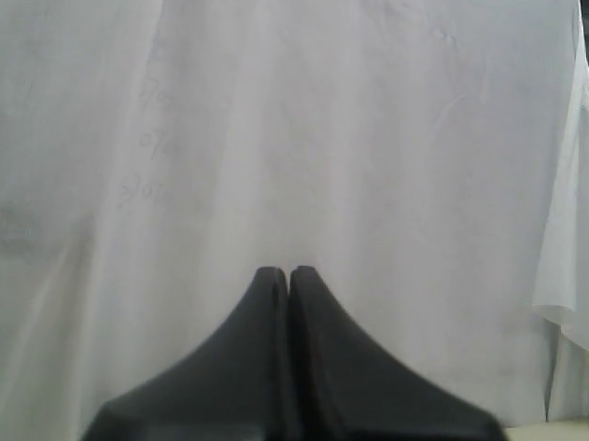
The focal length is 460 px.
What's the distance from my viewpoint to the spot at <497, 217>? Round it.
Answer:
97 cm
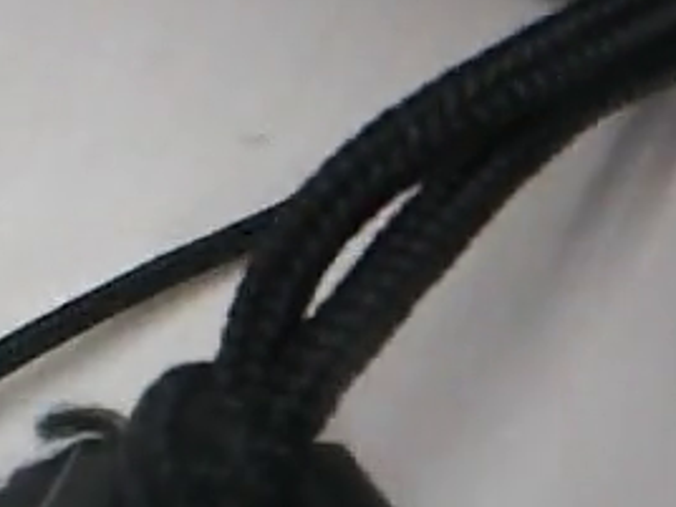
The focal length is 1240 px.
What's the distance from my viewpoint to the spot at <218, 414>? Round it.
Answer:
12 cm
